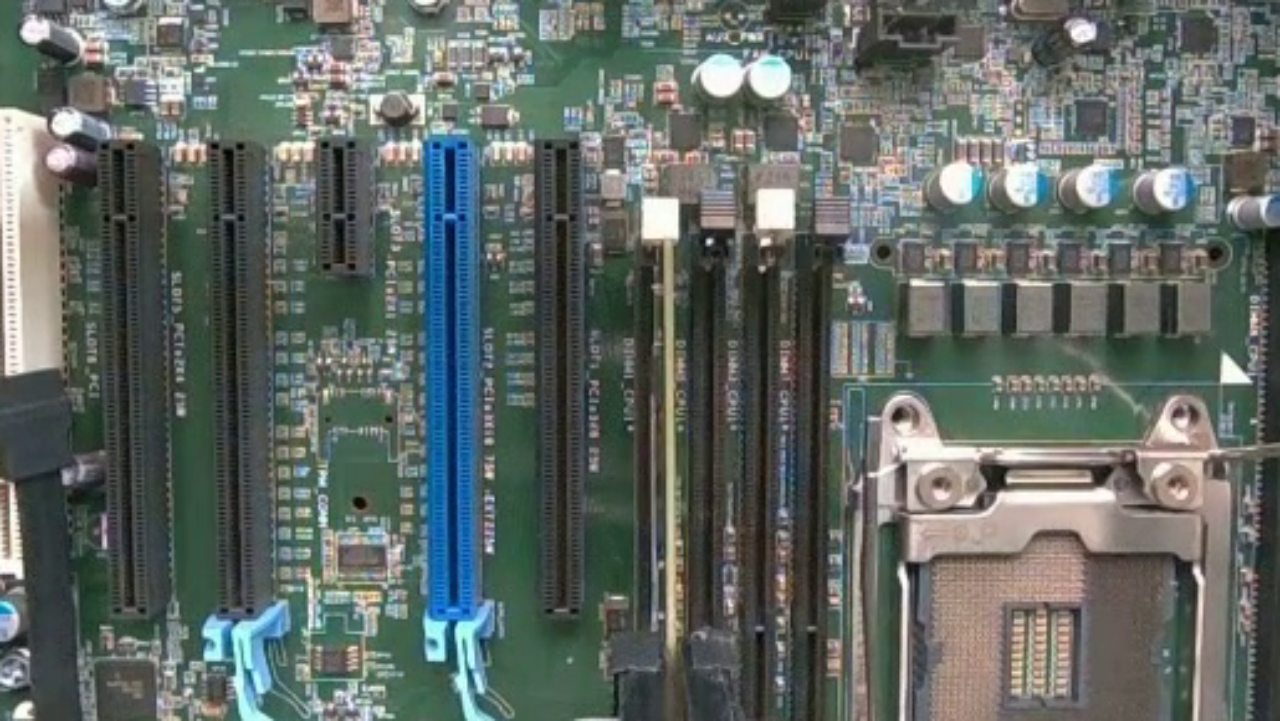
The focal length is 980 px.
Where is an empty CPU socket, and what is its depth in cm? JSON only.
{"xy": [1040, 637], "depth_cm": 19.3}
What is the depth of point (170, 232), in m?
0.190
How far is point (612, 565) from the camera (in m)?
0.194
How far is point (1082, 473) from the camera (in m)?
0.191
